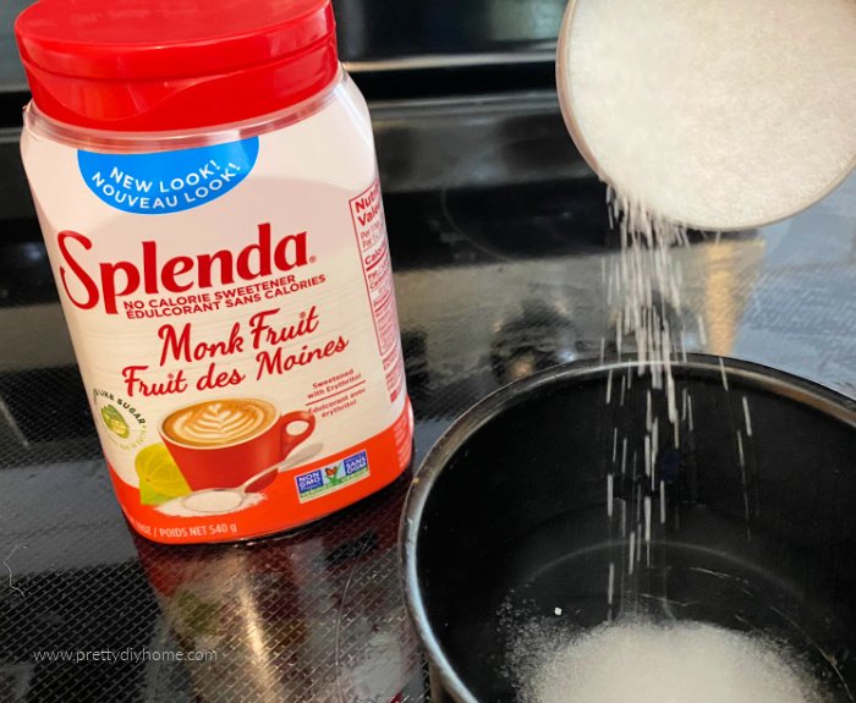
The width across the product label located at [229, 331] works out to 12.0 cm.
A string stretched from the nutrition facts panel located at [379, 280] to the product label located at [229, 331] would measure 6.3 cm.
